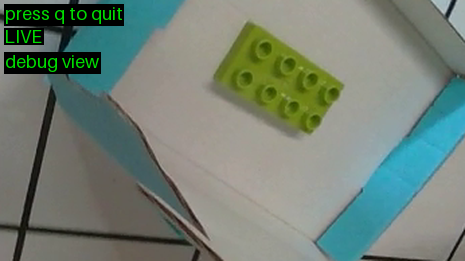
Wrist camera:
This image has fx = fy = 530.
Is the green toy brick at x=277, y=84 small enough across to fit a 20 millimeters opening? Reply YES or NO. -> NO.
